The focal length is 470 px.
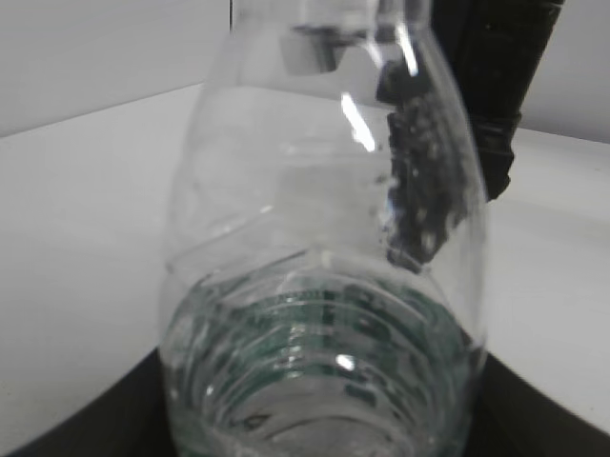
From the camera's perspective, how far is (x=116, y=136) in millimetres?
446

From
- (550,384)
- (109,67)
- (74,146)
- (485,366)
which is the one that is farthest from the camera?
(109,67)

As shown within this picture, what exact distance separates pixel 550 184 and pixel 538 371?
0.925 ft

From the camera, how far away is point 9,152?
381mm

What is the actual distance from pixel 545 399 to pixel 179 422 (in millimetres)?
69

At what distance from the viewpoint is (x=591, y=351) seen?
24.6 centimetres

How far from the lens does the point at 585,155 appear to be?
55.0 cm

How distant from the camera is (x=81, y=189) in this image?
13.54 inches

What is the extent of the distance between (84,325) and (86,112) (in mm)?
340

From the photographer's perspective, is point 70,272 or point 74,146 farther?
point 74,146

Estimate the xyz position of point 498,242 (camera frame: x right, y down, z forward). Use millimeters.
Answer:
(141, 22, 345)

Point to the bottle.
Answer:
(324,287)

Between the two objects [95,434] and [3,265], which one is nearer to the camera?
[95,434]

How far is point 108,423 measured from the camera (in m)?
0.07

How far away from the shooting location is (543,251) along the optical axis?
1.112 feet

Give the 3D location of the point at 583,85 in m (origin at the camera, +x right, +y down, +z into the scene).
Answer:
(0.360, -0.165, 0.611)

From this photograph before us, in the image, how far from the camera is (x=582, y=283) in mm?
305

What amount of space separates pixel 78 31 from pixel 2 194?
0.21m
